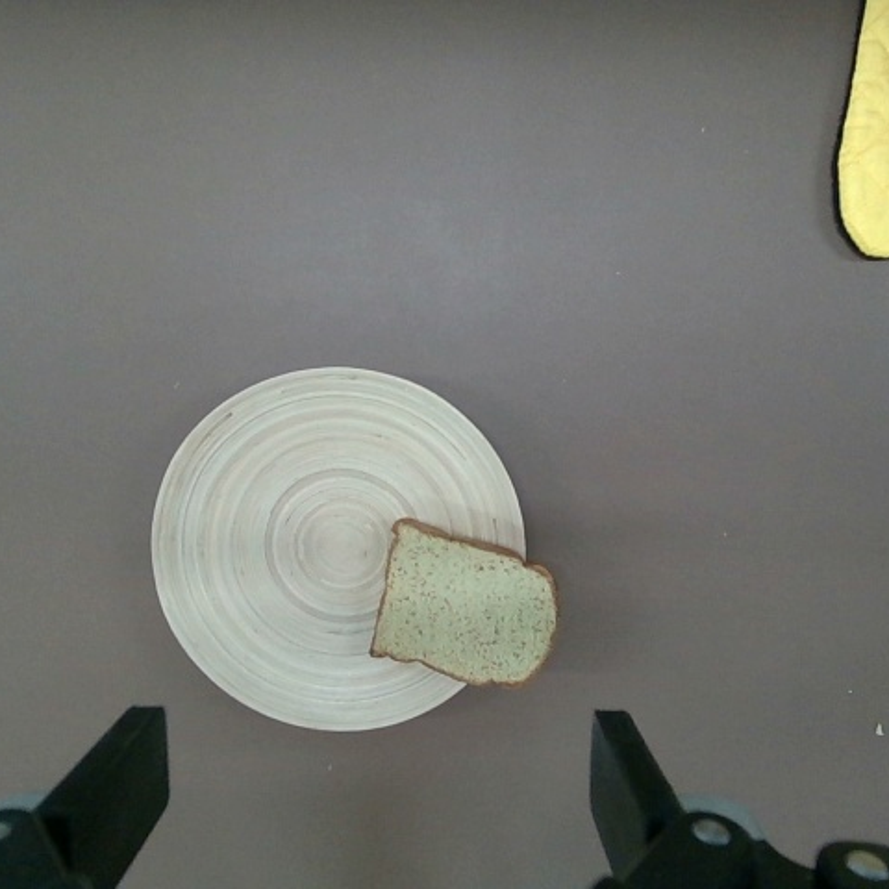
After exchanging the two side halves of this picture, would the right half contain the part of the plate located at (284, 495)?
Yes.
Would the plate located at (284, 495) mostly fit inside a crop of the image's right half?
No.
